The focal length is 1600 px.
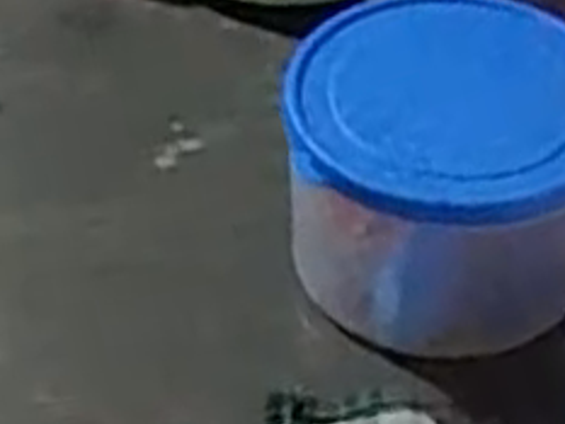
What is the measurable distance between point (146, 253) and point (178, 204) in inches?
1.38

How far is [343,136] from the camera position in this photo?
2.115ft

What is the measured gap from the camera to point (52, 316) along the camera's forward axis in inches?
27.55

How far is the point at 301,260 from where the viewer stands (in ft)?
2.34

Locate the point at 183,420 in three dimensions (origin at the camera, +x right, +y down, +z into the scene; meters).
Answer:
(-0.041, 0.085, 0.654)

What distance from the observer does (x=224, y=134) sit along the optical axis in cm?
78.5

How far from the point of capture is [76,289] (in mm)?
710

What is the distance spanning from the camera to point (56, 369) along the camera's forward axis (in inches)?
26.72

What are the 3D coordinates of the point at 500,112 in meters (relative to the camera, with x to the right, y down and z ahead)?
(0.090, -0.041, 0.653)

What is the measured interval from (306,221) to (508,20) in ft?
0.41

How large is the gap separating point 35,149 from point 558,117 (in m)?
0.27

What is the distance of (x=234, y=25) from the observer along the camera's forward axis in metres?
0.85

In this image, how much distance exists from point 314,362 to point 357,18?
0.15 m

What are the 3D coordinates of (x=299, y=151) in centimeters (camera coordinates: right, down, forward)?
(0.7, -2.5, 66.2)

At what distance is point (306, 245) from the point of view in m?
0.71

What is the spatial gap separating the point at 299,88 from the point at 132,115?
15.9 cm

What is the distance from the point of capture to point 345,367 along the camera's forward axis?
0.67 meters
